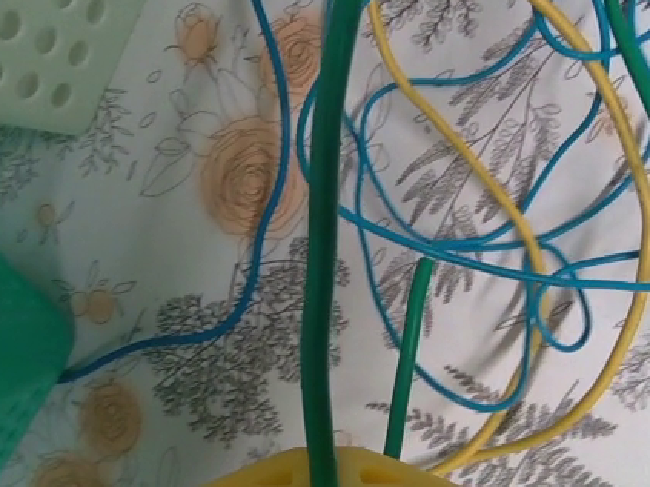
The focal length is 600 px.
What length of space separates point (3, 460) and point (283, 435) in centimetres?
11.6

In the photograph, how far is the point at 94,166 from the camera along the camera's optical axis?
0.729 ft

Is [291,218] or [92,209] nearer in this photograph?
[291,218]

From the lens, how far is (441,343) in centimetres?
18.4

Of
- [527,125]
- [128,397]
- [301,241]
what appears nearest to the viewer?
[527,125]

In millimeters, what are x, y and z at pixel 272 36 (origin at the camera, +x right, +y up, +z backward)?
(-17, 68, -199)

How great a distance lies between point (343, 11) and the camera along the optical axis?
0.064m

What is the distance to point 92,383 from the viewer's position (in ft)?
0.735

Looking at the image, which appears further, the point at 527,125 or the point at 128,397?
the point at 128,397

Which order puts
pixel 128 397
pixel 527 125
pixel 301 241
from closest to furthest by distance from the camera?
pixel 527 125, pixel 301 241, pixel 128 397

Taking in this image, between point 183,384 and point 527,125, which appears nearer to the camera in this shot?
point 527,125

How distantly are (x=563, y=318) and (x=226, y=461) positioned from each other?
0.399 feet

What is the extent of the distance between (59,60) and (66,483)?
0.158 meters

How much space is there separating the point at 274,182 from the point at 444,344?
0.250 feet

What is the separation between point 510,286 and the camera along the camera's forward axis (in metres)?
0.177

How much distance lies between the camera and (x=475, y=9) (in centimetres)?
18.0

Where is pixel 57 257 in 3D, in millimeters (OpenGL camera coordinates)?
(-103, -5, -228)

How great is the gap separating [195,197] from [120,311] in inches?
2.06

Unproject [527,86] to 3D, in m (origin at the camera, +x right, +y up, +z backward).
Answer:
(0.059, 0.045, -0.175)

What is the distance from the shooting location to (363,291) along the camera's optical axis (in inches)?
7.52

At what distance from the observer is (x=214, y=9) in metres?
0.206

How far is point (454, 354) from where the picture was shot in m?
0.183

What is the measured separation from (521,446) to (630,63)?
112 mm
